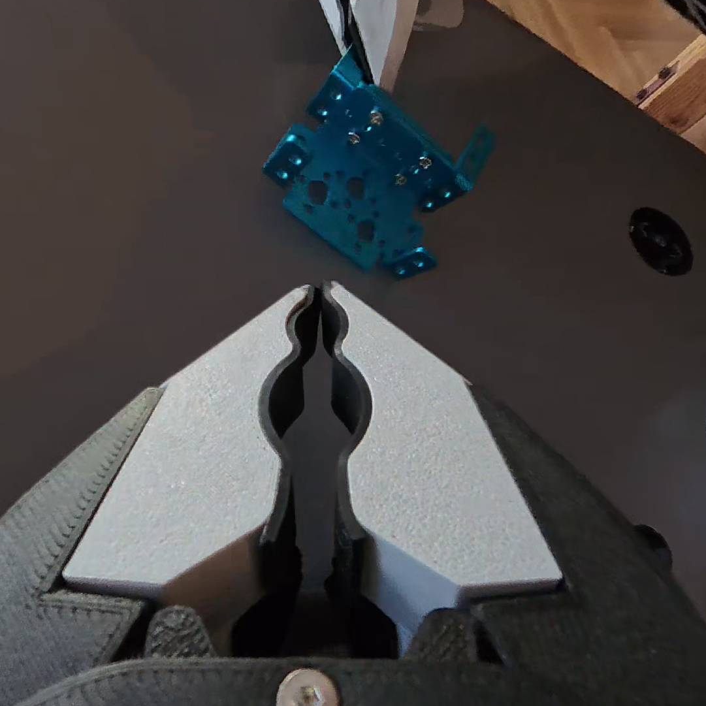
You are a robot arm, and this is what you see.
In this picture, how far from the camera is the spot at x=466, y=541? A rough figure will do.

3 in.

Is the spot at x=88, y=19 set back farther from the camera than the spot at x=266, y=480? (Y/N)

Y.

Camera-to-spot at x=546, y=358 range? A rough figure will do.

8 in.

